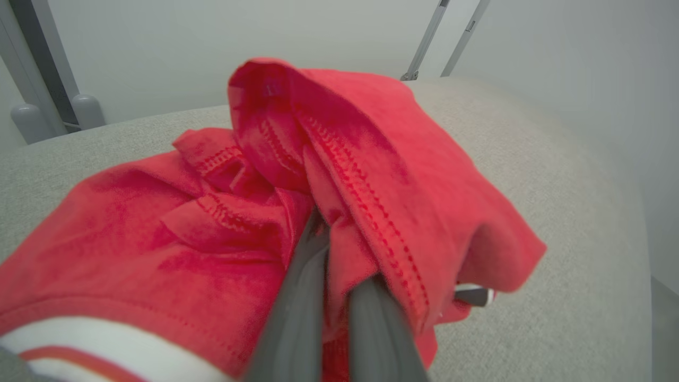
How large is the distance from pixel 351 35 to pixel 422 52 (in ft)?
1.37

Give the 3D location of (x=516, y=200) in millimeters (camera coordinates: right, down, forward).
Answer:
(213, 13, 301)

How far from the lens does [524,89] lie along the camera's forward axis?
0.79 meters

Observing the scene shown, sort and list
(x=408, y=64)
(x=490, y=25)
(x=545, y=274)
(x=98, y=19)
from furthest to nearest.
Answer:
(x=408, y=64)
(x=490, y=25)
(x=98, y=19)
(x=545, y=274)

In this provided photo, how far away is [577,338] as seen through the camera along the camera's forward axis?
0.20 m

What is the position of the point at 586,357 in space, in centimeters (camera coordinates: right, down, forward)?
(19.6, 13.2, 18.7)

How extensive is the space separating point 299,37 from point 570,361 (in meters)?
0.74

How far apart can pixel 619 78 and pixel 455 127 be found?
0.60 m

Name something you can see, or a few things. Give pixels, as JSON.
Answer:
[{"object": "clothing", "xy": [159, 238]}]

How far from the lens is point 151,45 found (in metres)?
0.45

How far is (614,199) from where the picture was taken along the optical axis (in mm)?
404

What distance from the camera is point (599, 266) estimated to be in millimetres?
270

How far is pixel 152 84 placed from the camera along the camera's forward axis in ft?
1.63

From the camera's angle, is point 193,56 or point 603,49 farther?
point 603,49

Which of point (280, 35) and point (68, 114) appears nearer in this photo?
point (68, 114)

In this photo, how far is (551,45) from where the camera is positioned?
70.5 cm

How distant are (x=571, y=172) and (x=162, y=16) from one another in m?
0.74

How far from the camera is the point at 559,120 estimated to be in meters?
0.61
